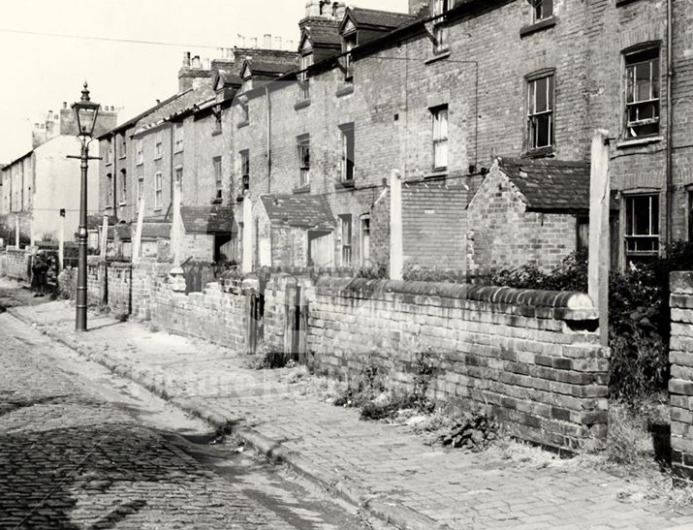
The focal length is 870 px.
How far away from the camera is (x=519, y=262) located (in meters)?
14.6

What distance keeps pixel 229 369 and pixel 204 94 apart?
105ft

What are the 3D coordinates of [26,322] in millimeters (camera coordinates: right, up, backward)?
(-8157, -1462, -21947)

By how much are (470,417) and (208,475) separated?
251cm

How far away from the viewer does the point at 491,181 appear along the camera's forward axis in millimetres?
15181

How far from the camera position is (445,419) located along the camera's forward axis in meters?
8.74

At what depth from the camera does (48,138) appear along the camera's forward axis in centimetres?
6182

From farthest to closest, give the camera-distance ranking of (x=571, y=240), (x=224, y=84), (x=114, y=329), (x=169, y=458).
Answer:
(x=224, y=84), (x=114, y=329), (x=571, y=240), (x=169, y=458)

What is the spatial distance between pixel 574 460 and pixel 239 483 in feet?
9.11

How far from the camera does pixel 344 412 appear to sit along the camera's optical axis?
9.96 meters

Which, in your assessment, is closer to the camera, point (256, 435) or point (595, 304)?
point (595, 304)

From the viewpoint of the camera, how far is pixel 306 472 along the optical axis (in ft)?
24.6

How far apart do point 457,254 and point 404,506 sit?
13.9 m

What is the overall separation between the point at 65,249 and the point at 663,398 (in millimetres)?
36749

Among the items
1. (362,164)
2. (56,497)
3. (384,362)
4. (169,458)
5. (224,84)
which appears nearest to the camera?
(56,497)

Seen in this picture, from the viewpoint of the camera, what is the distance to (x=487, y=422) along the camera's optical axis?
27.2 feet

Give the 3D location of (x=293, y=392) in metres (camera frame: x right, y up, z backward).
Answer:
(-0.69, -1.64, -11.24)

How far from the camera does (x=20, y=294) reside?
99.9ft

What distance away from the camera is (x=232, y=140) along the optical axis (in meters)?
34.5

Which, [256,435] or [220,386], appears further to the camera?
[220,386]

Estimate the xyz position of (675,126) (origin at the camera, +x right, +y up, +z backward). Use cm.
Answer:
(597, 253, -1620)

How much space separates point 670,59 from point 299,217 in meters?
13.2

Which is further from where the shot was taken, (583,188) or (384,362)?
(583,188)
